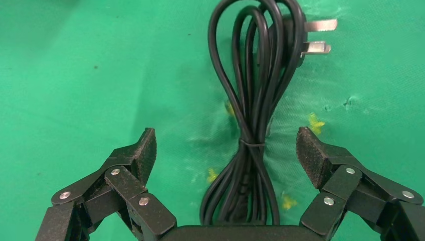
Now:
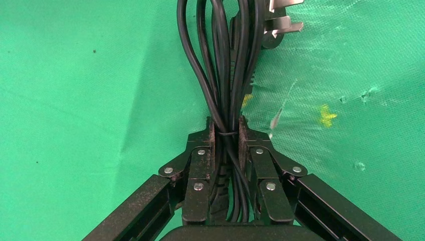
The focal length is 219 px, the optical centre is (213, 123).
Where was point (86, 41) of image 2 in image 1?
[87, 57]
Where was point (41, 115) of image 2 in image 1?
[42, 129]
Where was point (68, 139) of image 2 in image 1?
[71, 151]
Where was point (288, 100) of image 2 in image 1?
[278, 109]
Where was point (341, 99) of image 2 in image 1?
[326, 108]
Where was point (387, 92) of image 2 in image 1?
[364, 99]
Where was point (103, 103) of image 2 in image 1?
[105, 115]
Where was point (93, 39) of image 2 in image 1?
[94, 56]
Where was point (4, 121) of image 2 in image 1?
[5, 135]
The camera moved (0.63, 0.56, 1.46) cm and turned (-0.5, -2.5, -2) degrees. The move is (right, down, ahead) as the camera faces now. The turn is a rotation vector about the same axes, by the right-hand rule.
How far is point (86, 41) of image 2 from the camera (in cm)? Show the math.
Same point in image 1: (87, 57)
Lens distortion: small
Corrected for the turn = (87, 57) rotated by (0.5, 2.5, 2) degrees = (101, 52)
Shift in x = 101 - 86 = 15 px
Pixels from centre = 101 - 213 = -112 px
Depth = (focal length × move right - pixels from centre × move ahead) / shift = (219 × 0.63 - (-112) × 1.46) / 15 = (137.97 - (-163.52)) / 15 = 301.49 / 15 = 20.1 cm
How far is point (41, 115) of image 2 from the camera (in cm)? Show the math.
Same point in image 1: (42, 129)
Lens distortion: small
Corrected for the turn = (42, 129) rotated by (0.5, 2.5, 2) degrees = (57, 121)
Shift in x = 57 - 41 = 16 px
Pixels from centre = 57 - 213 = -156 px
Depth = (focal length × move right - pixels from centre × move ahead) / shift = (219 × 0.63 - (-156) × 1.46) / 16 = (137.97 - (-227.76)) / 16 = 365.73 / 16 = 22.9 cm
